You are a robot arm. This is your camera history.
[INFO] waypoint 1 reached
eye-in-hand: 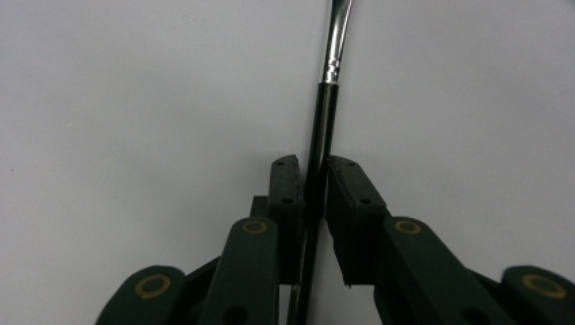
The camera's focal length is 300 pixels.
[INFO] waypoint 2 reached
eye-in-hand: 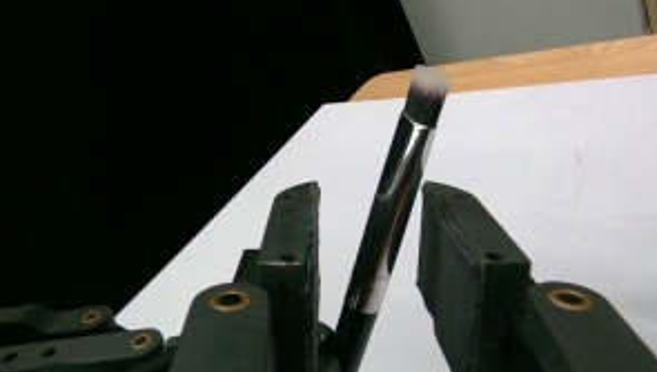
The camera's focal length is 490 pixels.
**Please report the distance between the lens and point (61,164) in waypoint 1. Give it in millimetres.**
The camera is 109 mm from point (61,164) in waypoint 1.

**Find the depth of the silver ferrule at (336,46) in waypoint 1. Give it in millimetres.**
Its depth is about 108 mm.

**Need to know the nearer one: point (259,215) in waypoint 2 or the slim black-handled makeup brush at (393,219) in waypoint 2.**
The slim black-handled makeup brush at (393,219) in waypoint 2 sits closer.

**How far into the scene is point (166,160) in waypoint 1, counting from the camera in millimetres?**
I'd say 110 mm.

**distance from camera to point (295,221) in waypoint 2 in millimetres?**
The camera is 90 mm from point (295,221) in waypoint 2.

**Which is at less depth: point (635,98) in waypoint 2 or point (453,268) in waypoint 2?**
Should be point (453,268) in waypoint 2.

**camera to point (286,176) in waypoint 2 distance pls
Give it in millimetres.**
527 mm from the camera.

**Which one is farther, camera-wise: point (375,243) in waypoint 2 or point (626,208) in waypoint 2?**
point (626,208) in waypoint 2

